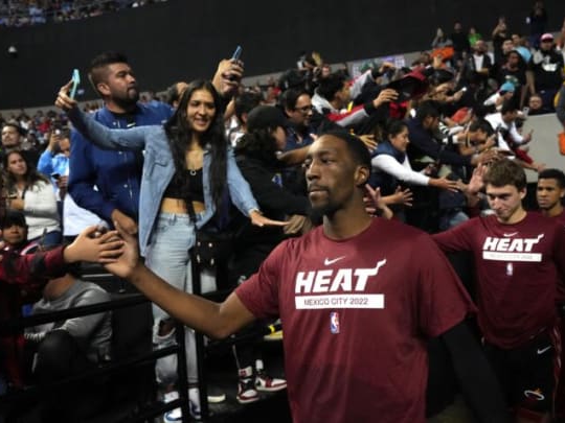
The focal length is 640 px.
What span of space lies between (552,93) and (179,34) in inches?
592

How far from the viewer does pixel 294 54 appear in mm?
21066

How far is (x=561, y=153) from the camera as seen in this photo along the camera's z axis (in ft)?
35.8

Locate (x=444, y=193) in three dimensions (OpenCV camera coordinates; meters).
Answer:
(1.55, -0.17, 6.12)

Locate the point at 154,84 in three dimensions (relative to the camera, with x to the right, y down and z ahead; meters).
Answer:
(-4.73, -4.72, 24.05)

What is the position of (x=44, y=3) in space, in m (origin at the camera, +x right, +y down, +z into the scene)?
(-9.66, -8.46, 26.62)

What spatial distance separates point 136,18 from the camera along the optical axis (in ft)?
77.9

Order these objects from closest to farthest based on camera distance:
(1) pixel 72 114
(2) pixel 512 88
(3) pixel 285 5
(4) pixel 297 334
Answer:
(4) pixel 297 334, (1) pixel 72 114, (2) pixel 512 88, (3) pixel 285 5

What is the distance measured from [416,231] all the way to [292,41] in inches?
770

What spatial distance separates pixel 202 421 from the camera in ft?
12.0

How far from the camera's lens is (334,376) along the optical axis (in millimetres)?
2262

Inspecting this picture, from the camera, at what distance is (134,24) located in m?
23.8

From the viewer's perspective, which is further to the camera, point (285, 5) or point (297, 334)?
point (285, 5)

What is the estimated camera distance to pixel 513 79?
38.3ft

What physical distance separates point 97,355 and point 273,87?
12594mm

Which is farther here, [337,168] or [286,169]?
[286,169]

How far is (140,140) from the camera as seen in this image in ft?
12.3

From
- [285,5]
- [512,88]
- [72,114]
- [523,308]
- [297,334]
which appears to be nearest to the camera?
[297,334]

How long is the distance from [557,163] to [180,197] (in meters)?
9.05

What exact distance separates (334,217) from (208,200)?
1427 mm

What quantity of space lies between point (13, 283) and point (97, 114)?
1714 mm

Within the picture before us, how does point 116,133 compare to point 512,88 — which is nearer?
point 116,133

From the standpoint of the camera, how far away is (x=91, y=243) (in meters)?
2.17
